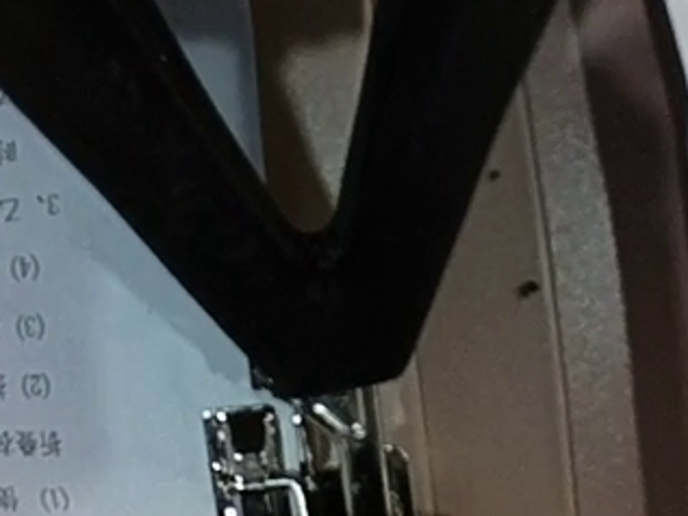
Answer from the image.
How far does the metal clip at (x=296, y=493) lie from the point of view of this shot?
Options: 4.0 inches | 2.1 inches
4.0 inches
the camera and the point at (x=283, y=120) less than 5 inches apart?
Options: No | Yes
Yes
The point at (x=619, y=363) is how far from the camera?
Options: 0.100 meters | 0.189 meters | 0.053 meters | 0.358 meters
0.100 meters
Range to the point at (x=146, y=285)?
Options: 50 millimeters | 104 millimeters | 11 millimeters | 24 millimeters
104 millimeters
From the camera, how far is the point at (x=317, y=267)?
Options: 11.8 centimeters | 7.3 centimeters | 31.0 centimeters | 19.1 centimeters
7.3 centimeters
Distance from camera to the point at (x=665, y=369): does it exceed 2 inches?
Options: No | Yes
Yes
